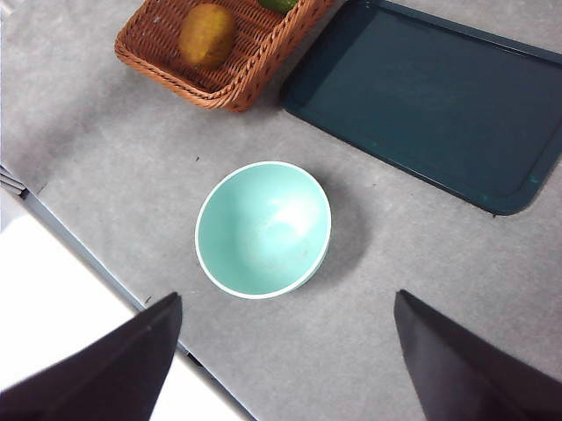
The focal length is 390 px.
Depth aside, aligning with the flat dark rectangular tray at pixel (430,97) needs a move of 137 mm right and 34 mm up.
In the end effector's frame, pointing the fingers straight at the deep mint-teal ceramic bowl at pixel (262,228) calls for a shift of 26 mm left and 84 mm down.
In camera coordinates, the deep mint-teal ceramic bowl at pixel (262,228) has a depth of 385 mm.
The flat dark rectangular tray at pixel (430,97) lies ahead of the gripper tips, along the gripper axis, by 293 mm.
